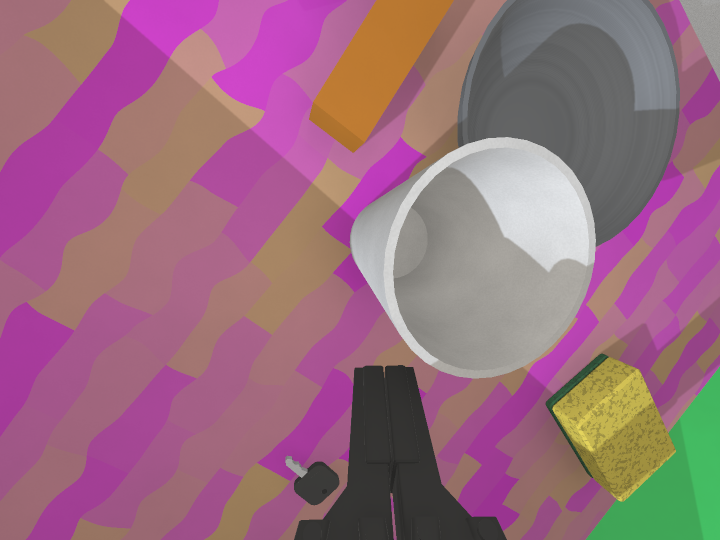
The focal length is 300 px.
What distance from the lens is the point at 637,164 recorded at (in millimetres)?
202

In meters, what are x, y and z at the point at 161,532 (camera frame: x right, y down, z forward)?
(-0.130, 0.172, 0.197)

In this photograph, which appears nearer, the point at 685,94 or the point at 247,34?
the point at 247,34

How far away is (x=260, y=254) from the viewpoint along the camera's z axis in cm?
18.2

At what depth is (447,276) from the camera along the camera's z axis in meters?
0.174

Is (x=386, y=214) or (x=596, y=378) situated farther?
(x=596, y=378)

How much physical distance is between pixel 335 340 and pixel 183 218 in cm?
11.8

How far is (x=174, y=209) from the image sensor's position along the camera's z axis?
16.7cm

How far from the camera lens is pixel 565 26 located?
0.600ft

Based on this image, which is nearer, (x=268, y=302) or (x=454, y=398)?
(x=268, y=302)

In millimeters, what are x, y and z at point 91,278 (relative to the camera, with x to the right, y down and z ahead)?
(-146, 5, 163)

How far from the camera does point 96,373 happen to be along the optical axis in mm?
172

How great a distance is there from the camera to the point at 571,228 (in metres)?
0.110

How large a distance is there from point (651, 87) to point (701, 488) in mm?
476

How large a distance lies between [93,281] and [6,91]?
96mm

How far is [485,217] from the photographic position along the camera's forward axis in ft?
0.481
